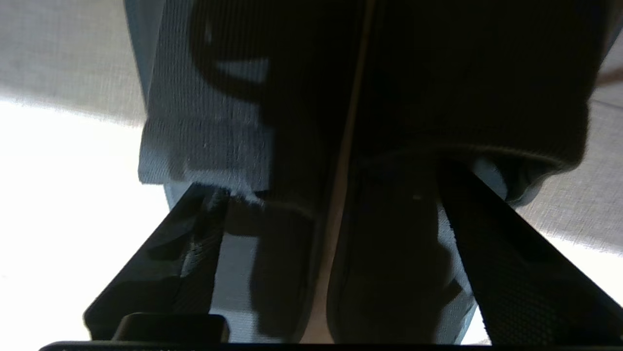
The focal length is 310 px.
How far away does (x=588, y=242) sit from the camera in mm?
169

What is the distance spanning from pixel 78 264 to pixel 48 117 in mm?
87

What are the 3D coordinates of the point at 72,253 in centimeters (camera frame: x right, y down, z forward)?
(-14.2, 4.6, 18.3)

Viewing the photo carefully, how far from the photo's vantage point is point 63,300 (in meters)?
0.19

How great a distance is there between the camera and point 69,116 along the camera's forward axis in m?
0.16

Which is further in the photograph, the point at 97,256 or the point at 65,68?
the point at 97,256

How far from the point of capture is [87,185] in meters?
0.17

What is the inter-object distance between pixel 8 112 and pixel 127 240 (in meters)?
0.09

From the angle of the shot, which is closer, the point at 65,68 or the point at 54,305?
the point at 65,68

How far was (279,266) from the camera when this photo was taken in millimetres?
156

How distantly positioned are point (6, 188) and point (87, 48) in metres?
0.10

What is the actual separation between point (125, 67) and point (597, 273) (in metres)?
0.28

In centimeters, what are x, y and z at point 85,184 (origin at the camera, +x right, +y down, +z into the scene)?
(-12.5, 0.5, 17.0)

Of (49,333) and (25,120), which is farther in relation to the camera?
(49,333)

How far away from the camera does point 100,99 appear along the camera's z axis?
15.6 cm

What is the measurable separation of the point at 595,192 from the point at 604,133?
1.22 inches

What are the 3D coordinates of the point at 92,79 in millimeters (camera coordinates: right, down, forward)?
(-109, -48, 154)

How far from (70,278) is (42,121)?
95 mm

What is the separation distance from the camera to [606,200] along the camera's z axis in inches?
6.37

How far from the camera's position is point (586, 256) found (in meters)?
0.17

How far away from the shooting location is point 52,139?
0.16 m
